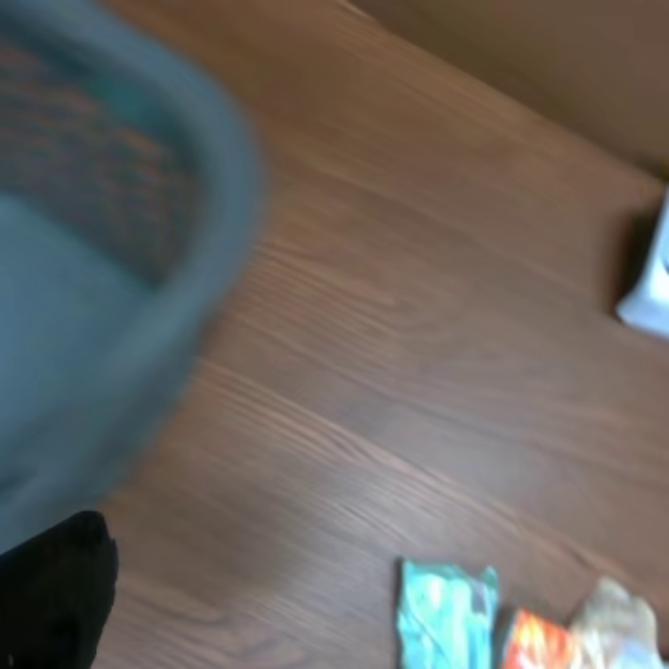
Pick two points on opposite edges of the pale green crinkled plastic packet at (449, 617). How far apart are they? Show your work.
Real size ≈ 7.1 cm
Edge pixels: (398, 614), (492, 621)
Size in the image = √((492 − 398)² + (621 − 614)²) = 94 px
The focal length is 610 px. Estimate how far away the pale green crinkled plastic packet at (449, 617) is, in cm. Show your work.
Depth = focal length × real size ÷ size in the image = 610 × 7.1 ÷ 94 = 46.1 cm
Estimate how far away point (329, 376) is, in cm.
50.5
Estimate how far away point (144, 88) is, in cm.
23.8
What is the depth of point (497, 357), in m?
0.54
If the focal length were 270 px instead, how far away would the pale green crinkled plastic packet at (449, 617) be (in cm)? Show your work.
Depth = focal length × real size ÷ size in the image = 270 × 7.1 ÷ 94 = 20.4 cm
